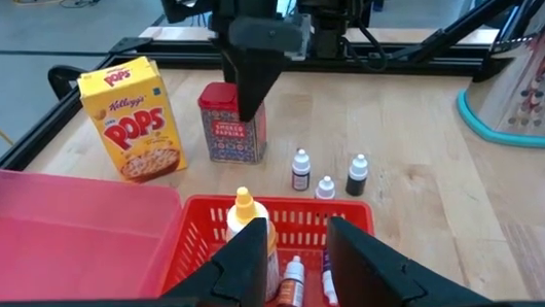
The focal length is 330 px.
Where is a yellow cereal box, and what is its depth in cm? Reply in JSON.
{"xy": [124, 100], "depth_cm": 30.7}
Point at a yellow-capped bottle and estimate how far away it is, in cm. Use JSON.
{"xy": [248, 209], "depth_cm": 20.9}
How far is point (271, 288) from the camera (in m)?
0.26
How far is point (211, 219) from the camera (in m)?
0.29
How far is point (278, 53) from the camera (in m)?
0.29
